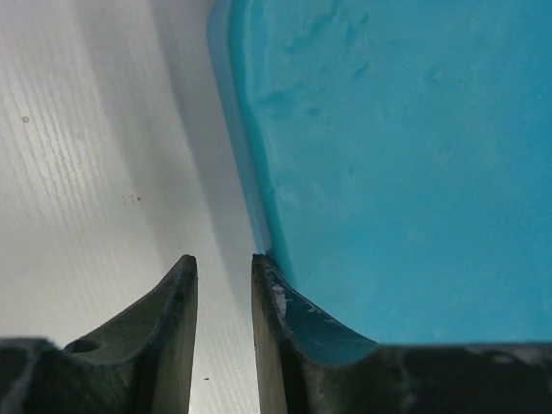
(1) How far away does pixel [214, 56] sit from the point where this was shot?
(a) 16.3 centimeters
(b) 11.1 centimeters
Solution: (a) 16.3 centimeters
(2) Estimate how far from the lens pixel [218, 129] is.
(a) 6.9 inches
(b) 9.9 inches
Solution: (a) 6.9 inches
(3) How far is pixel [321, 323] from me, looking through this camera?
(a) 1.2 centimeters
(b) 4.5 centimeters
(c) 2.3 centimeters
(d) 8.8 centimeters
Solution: (d) 8.8 centimeters
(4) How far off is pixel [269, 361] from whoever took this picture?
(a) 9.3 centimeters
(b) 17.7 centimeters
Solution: (a) 9.3 centimeters
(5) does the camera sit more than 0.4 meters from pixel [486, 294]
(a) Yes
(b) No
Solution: (b) No
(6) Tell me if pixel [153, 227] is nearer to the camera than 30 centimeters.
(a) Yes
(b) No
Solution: (a) Yes
